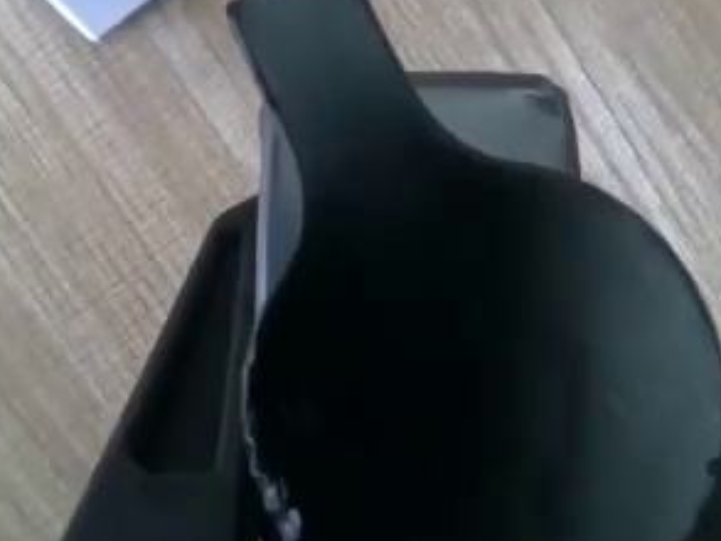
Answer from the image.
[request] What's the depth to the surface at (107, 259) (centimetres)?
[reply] Roughly 19.9 cm
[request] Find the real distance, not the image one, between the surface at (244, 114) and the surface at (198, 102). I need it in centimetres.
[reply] Roughly 1.2 cm
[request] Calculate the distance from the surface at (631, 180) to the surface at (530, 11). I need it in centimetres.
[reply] Roughly 4.8 cm
